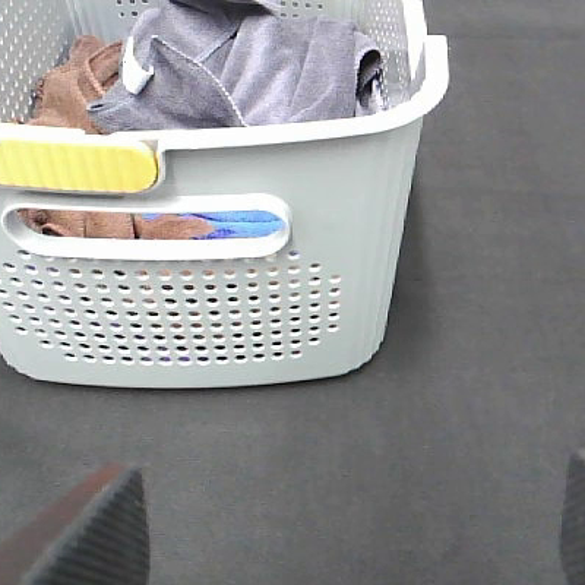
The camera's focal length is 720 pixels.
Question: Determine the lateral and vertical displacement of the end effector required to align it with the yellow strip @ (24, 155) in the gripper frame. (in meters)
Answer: Just 0.123 m left and 0.032 m up.

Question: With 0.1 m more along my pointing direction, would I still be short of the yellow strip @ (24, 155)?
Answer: Yep.

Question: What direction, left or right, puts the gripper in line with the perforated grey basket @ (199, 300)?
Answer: My answer: left.

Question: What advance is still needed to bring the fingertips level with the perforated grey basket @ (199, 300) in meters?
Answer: About 0.246 m.

